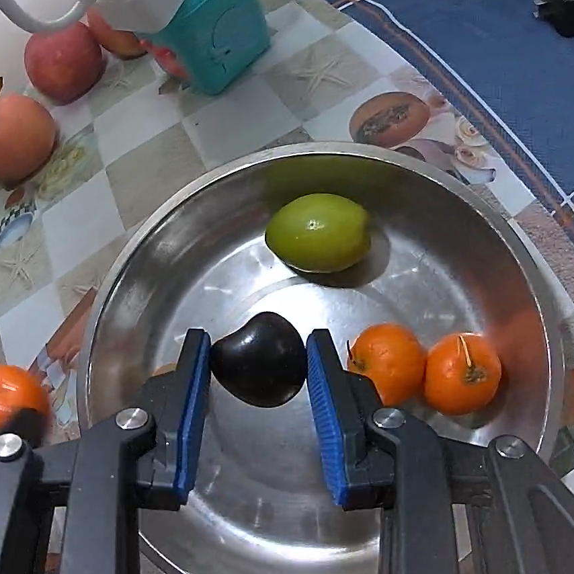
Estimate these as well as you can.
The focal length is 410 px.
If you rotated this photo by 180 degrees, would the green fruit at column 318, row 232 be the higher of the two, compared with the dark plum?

no

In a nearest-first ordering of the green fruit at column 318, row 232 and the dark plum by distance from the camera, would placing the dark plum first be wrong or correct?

correct

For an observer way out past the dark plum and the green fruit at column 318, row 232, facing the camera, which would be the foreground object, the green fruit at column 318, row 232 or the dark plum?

the green fruit

